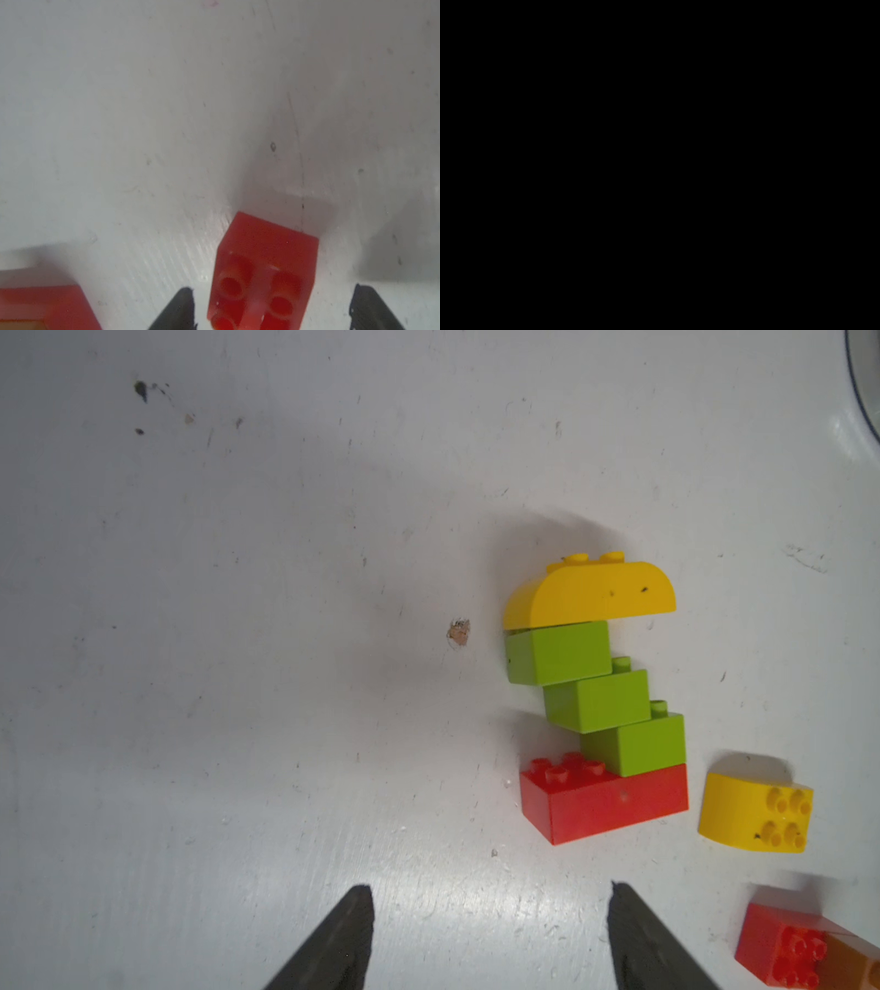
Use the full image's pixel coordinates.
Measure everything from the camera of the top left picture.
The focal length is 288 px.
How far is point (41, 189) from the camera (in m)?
0.12
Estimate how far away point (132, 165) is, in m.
0.11
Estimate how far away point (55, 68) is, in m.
0.10
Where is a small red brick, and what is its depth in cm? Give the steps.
Position in the image: (266, 279)
Edges: (214, 270), (308, 300)
Span in the image = √((308 − 214)² + (300 − 270)²) = 99 px
True span ≈ 3.0 cm
Depth = focal length × true span ÷ span in the image = 288 × 3.0 ÷ 99 = 8.7 cm
